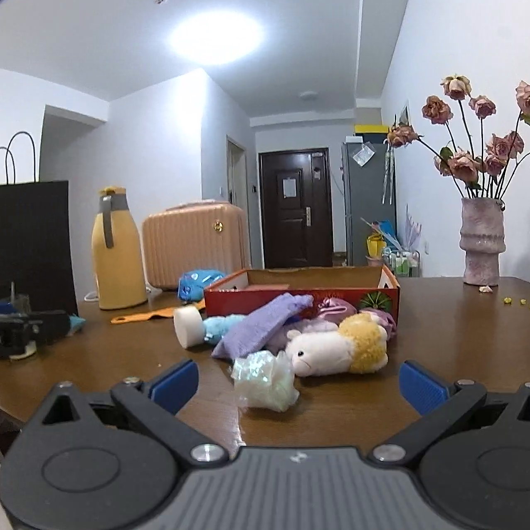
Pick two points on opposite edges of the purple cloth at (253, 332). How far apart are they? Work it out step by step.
Physical size ≈ 13.9 cm
Endpoints: (220, 358), (303, 295)
Size in pixels = √((303 - 220)² + (358 - 295)²) = 104 px
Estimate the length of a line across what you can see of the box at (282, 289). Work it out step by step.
Physical size ≈ 32.6 cm
Endpoints: (206, 287), (399, 293)
Size in pixels = √((399 - 206)² + (293 - 287)²) = 193 px
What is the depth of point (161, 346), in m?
0.448
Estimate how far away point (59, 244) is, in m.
0.505
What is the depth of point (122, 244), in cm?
65.8
